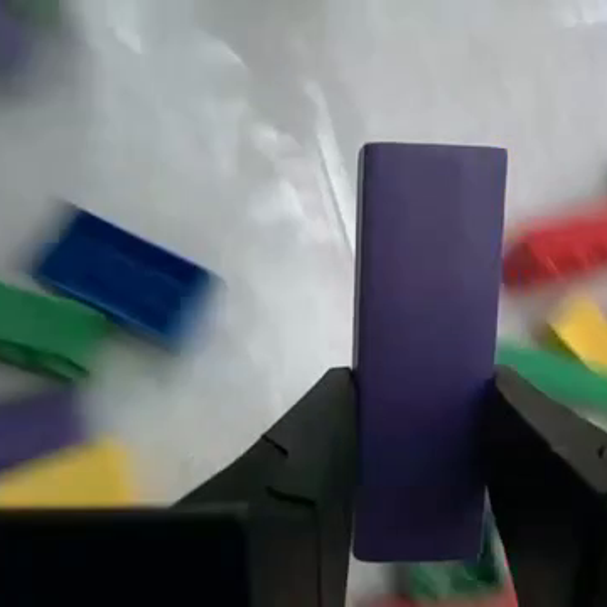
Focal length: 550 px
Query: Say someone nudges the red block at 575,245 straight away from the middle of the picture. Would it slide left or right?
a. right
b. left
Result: a. right
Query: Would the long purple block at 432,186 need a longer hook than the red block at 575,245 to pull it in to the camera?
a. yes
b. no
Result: b. no
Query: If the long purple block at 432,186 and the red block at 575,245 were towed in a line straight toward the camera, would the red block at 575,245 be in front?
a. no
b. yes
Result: a. no
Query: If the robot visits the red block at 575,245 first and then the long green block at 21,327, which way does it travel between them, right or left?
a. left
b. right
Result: a. left
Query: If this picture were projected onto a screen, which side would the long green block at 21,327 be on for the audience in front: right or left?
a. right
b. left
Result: b. left
